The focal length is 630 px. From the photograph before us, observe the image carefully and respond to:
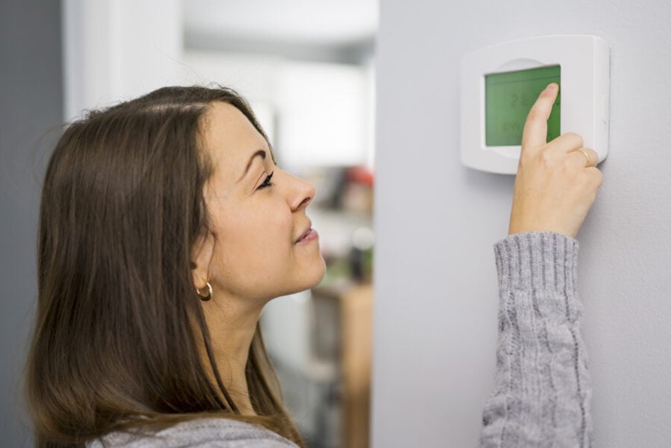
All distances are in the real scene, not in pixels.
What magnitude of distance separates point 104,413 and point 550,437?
1.55 ft

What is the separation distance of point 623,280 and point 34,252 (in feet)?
4.85

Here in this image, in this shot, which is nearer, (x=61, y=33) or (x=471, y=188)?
(x=471, y=188)

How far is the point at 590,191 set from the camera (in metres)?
0.58

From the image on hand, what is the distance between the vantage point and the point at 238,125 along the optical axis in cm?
80

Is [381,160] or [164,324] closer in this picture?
[164,324]

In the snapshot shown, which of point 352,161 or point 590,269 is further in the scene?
point 352,161

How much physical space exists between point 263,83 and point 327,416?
2.53 m

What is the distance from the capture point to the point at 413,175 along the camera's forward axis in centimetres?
83

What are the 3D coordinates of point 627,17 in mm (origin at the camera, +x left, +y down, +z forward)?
(-271, -192, 582)

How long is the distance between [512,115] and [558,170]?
0.11 metres

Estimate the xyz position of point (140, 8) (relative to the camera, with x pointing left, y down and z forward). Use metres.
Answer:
(0.50, -0.55, 1.63)

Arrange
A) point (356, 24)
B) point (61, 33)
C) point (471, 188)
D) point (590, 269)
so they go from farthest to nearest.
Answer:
1. point (356, 24)
2. point (61, 33)
3. point (471, 188)
4. point (590, 269)

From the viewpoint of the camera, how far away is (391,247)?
0.87 meters

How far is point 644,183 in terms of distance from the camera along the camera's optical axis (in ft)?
1.90

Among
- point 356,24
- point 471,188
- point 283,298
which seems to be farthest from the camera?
point 356,24

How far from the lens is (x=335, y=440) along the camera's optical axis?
3.10 m

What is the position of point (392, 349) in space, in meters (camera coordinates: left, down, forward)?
(-0.08, 0.18, 0.89)

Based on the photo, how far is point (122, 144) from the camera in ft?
2.44

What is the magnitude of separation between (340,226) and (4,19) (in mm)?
2774

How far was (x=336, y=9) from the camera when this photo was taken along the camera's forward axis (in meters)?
4.22

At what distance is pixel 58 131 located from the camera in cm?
167

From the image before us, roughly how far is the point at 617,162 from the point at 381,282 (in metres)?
0.39
